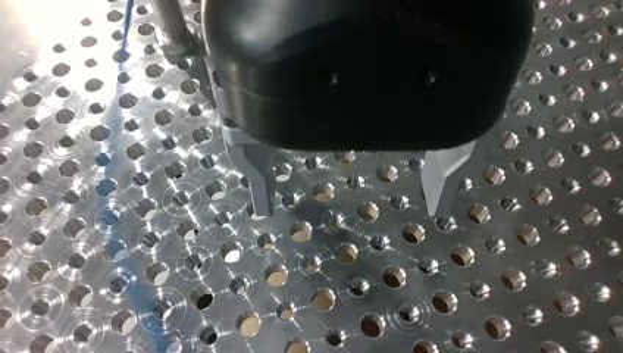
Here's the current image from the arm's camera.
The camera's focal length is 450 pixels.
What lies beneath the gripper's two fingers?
A shiny metal surface full of round holes is beneath the fingers.
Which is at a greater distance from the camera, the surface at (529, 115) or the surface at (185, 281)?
The surface at (529, 115)
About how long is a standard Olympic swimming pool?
50 metres
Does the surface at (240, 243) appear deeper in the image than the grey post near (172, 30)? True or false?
False
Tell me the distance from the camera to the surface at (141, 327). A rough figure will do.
About 163 mm
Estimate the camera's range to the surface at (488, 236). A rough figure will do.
About 178 mm
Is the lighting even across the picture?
No, there is a bright glare in the top left corner, while the rest is dimmer.
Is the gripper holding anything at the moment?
No, its fingers are open with nothing between them.
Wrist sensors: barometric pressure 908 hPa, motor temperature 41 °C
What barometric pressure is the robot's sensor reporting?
The sensor is reporting a barometric pressure of 908 hPa.
